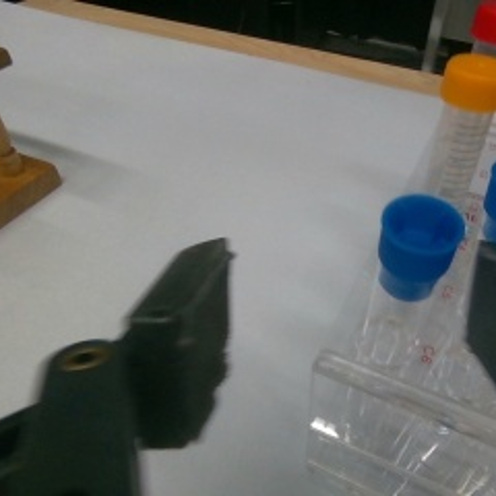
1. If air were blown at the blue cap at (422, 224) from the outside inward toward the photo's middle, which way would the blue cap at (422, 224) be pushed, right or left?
left
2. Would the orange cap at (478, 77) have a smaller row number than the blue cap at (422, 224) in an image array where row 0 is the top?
yes
